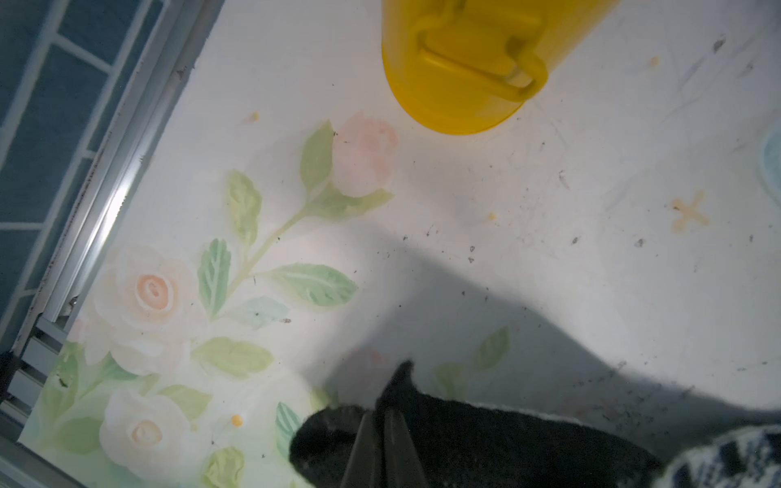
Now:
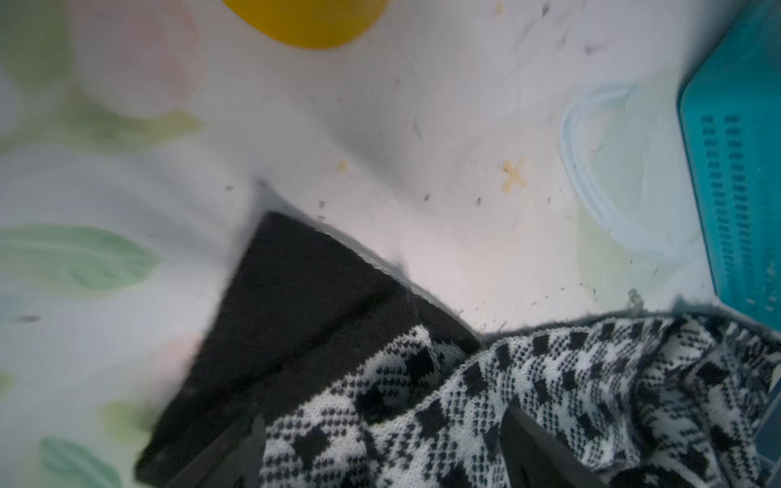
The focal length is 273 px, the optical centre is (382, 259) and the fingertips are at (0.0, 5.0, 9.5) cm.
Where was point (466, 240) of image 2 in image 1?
[627, 284]
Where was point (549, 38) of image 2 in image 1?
[727, 70]
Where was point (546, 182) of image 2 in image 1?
[744, 218]
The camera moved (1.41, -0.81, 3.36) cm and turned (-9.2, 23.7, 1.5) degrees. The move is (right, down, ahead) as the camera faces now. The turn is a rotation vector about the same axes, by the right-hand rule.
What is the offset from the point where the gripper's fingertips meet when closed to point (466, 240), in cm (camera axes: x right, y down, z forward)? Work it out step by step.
In image 1: (627, 284)
Lens distortion: small
Corrected for the turn = (627, 284) rotated by (9.2, -23.7, -1.5) degrees = (472, 235)
Disparity in x = 472 − 466 = 6 px, too small to triangulate
Depth by eye ≈ 18.2 cm
Right of the camera = (x − centre x) × depth ÷ focal length = (466 − 382) × 18.2 ÷ 273 = 5.6 cm
Down from the camera = (y − centre y) × depth ÷ focal length = (240 − 259) × 18.2 ÷ 273 = -1.3 cm
From the fingertips = (right, down, depth) − fingertips = (5.6, -1.3, 18.2) − (0.0, 5.0, 9.5) = (5.6, -6.3, 8.7) cm
Would the fingertips close on that exact spot? no
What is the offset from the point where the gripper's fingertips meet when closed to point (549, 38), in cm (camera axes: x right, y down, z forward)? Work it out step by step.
In image 1: (727, 70)
Lens distortion: small, but non-square pixels can throw off triangulation
Depth by eye ≈ 16.8 cm
Right of the camera ≈ 10.3 cm
Down from the camera ≈ -12.8 cm
From the fingertips = (right, down, depth) − fingertips = (10.3, -12.8, 16.8) − (0.0, 5.0, 9.5) = (10.3, -17.8, 7.3) cm
Would the fingertips close on that exact spot? no
